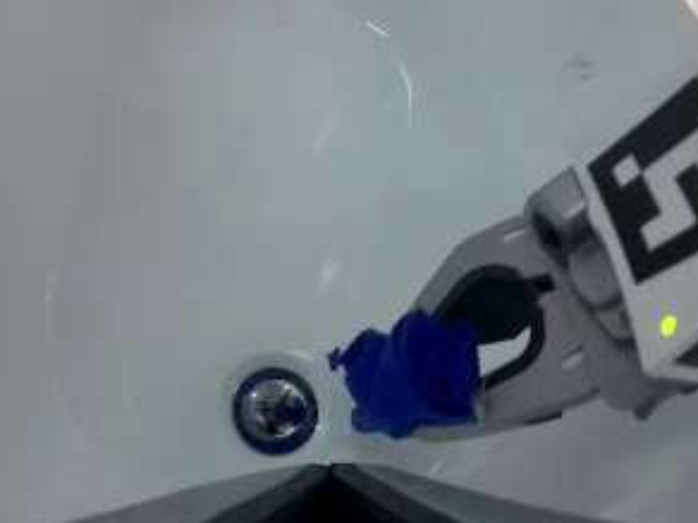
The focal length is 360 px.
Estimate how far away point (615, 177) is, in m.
0.098
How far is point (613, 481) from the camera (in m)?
0.237
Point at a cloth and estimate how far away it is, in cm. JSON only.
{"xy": [405, 380], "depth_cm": 15.0}
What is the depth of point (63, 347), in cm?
20.2
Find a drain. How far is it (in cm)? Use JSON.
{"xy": [273, 409], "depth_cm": 24.1}
